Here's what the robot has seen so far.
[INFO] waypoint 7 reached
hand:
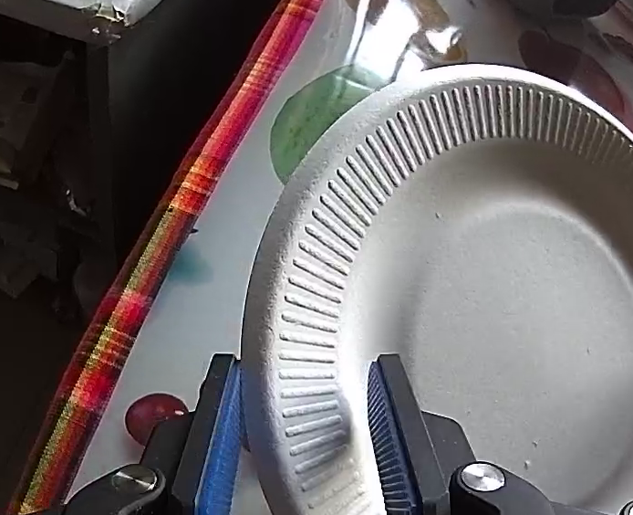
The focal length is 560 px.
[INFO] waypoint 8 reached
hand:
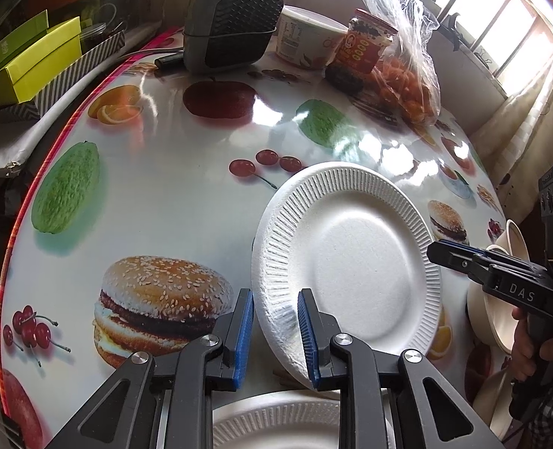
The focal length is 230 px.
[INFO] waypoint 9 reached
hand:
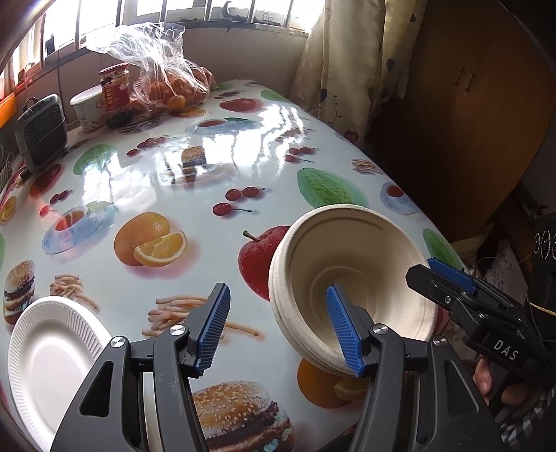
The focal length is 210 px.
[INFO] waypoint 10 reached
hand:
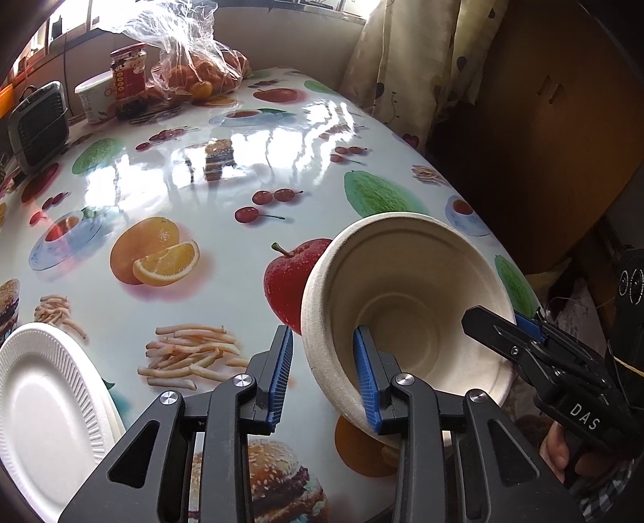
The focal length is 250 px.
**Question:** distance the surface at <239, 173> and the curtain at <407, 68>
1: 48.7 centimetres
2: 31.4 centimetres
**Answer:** 1

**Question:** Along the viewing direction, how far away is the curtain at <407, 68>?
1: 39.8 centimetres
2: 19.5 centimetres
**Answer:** 1

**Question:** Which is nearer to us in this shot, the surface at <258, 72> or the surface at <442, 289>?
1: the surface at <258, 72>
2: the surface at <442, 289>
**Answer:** 2

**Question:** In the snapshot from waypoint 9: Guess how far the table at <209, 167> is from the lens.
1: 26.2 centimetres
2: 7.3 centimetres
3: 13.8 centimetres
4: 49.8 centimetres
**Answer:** 1

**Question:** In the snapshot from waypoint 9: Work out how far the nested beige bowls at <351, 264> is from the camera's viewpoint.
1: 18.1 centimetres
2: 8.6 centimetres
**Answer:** 1

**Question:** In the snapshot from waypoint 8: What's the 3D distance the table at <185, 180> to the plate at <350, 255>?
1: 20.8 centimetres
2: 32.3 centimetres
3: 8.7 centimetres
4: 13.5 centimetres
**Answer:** 4

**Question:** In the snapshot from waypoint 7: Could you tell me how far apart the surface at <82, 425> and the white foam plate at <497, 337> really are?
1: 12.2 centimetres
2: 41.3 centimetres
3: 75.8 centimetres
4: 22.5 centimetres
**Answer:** 1

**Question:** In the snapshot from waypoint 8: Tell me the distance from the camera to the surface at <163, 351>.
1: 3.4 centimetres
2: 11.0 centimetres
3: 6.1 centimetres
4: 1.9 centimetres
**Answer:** 2

